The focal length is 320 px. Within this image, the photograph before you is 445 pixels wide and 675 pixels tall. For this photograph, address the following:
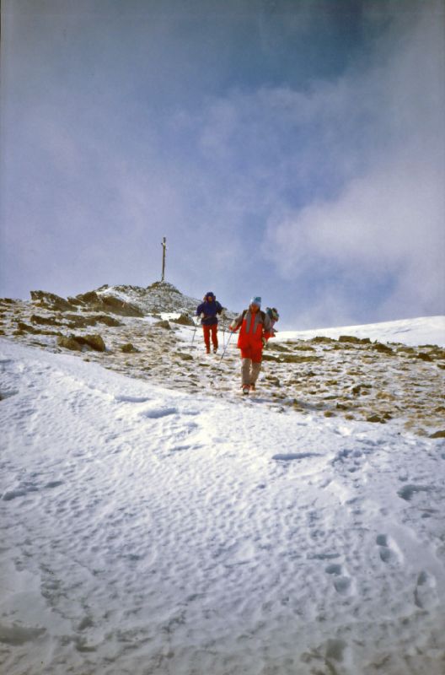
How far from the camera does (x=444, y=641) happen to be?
60.5 inches

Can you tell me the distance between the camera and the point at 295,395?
249 inches

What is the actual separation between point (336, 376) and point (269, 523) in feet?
18.8

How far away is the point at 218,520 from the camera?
96.7 inches

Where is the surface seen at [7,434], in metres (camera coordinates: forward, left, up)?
(3.74, 2.53, -1.14)

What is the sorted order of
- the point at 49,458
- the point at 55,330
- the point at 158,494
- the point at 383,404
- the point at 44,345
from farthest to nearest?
the point at 55,330, the point at 44,345, the point at 383,404, the point at 49,458, the point at 158,494

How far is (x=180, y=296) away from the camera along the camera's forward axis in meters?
40.9

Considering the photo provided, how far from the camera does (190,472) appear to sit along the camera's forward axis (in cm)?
311

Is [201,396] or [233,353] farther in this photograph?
[233,353]

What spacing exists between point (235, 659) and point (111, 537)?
1.15m

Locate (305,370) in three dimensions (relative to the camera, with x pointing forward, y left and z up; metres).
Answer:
(8.37, -2.18, -0.87)

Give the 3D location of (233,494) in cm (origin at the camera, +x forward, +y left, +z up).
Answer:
(276, -10, -136)

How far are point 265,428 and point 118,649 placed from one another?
281 centimetres

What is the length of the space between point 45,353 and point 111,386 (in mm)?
2694

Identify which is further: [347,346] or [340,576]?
[347,346]

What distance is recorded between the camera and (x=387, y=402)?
18.4 ft

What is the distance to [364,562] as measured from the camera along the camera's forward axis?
2.04 meters

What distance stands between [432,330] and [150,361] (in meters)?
14.1

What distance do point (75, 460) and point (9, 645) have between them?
1.90 metres

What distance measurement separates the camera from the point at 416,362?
8930 millimetres

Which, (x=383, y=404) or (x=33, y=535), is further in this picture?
(x=383, y=404)

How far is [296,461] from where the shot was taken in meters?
3.28

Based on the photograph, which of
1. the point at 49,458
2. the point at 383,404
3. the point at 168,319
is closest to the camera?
the point at 49,458
